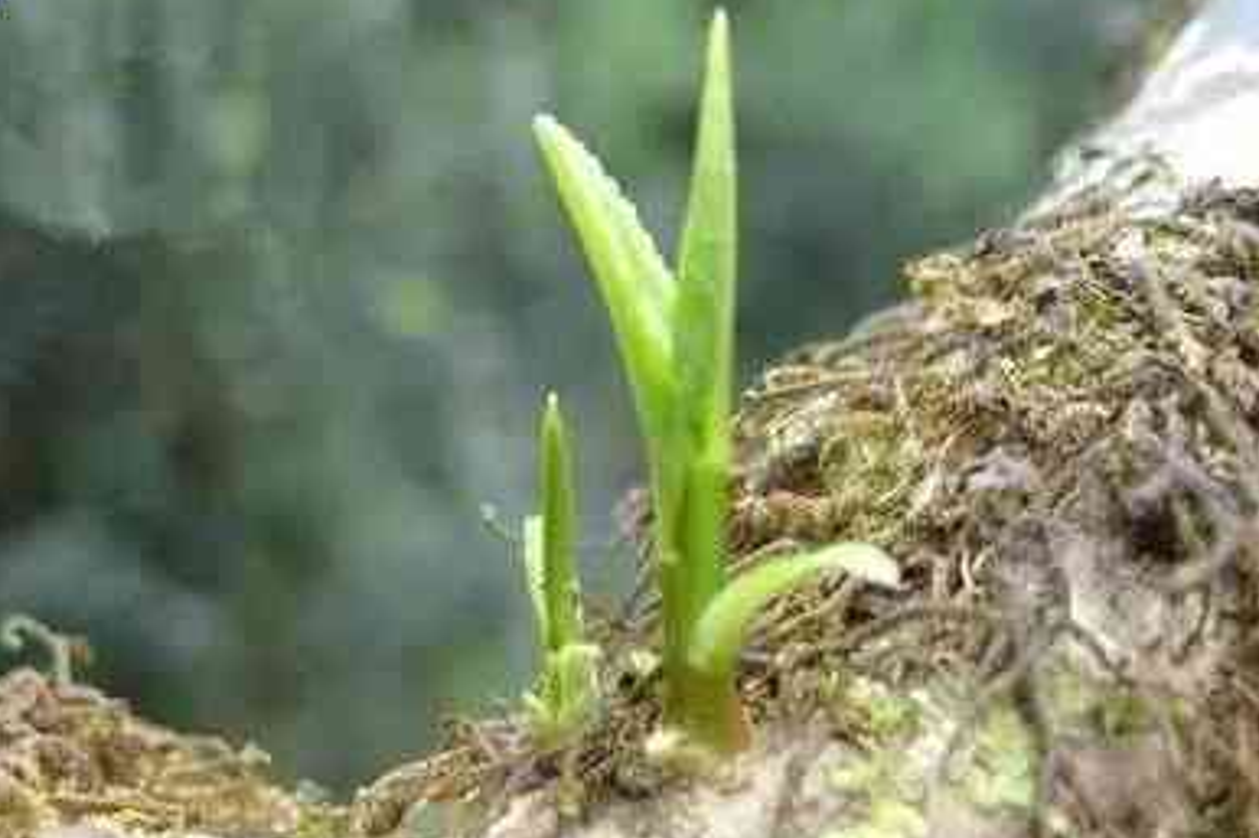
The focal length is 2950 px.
[INFO] the green sprout near (686, 405) actual length: 0.055 metres.
[INFO] the pointed green leaf near (618, 269) width across: 0.005 metres.
[INFO] the pointed green leaf near (618, 269) longest visible dimension: 0.026 metres.
[INFO] camera range to the green sprout near (686, 405): 0.220 metres.
[INFO] depth of the pointed green leaf near (618, 269): 0.223 metres.
